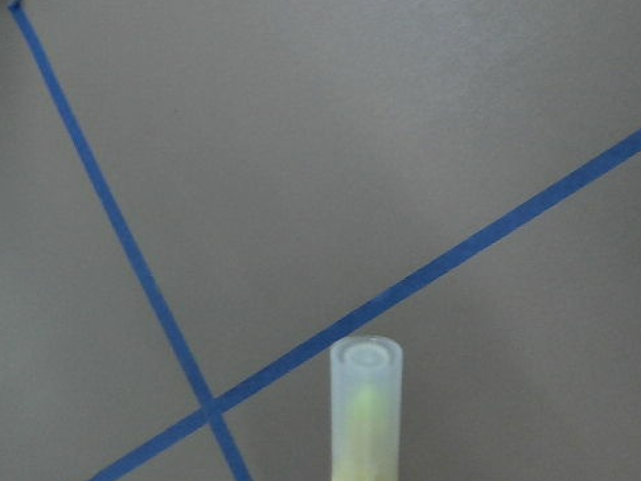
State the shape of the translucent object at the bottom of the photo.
Cylindrical, like a tube.
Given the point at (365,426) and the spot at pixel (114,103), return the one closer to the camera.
the point at (365,426)
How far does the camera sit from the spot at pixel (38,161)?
approximately 434 mm
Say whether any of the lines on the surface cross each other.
Yes, two of them cross.
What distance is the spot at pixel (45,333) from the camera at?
approximately 414 mm
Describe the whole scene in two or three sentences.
A plain grey surface is marked with straight blue lines, two of which cross toward the lower left. A translucent, whitish tube-like object with a yellow-green tint inside enters from the bottom edge, right of centre.
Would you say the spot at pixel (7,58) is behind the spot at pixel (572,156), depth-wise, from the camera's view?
yes
